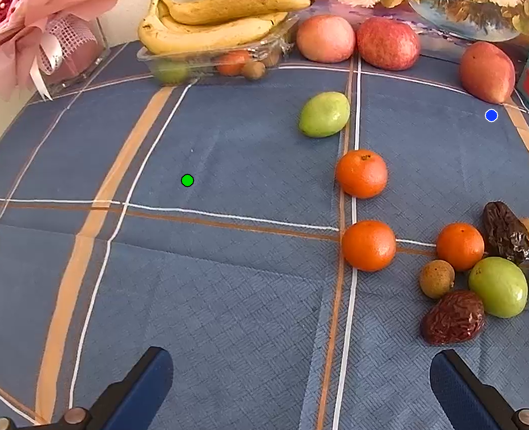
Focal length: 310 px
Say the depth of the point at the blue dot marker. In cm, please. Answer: 27.9
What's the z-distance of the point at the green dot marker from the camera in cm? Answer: 27.3
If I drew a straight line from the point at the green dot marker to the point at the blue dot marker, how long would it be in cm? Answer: 34.0
